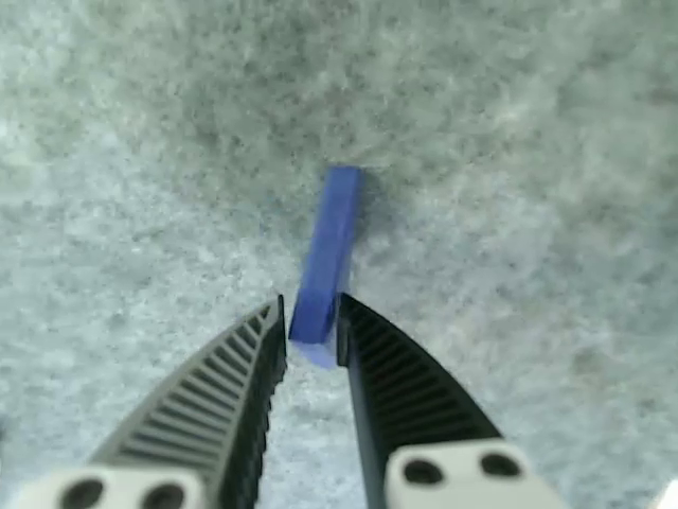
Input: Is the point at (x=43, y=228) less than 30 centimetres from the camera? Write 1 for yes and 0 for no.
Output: 1
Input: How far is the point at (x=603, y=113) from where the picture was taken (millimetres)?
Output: about 123 millimetres
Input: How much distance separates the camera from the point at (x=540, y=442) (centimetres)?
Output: about 17.3 centimetres
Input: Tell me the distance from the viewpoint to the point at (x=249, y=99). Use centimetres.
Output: about 11.9 centimetres
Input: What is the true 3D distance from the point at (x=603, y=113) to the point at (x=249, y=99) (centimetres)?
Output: about 9.0 centimetres
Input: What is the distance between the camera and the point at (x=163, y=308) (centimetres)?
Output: about 14.6 centimetres
